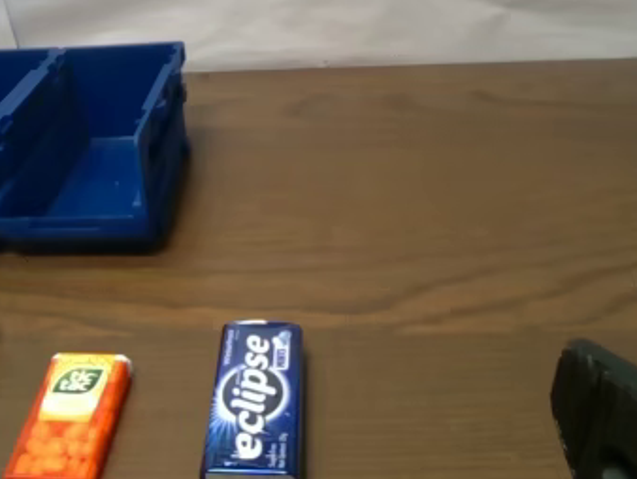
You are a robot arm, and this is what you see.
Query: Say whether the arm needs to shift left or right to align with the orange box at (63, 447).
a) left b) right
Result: a
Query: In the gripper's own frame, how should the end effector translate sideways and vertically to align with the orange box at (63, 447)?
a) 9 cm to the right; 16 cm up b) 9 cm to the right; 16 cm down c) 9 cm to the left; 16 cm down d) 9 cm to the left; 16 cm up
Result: c
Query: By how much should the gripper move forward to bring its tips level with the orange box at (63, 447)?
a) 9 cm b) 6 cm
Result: a
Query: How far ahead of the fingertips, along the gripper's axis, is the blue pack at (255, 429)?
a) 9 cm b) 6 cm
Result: a
